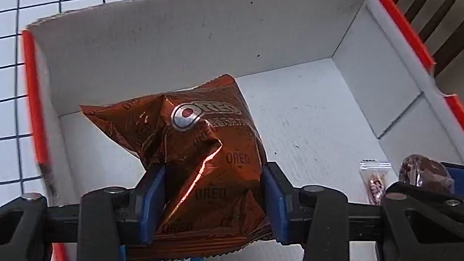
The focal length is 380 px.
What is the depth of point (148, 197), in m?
0.110
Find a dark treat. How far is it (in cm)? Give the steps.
Position in the image: (201, 131)
Endpoints: (164, 93), (199, 256)
Size in the image = sqrt((199 - 164)**2 + (256 - 93)**2) = 167 px
Actual size ~ 6.4 cm
Distance = focal length * actual size / size in the image = 380 * 6.4 / 167 = 14.6 cm
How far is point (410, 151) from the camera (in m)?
0.296
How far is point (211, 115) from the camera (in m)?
0.138
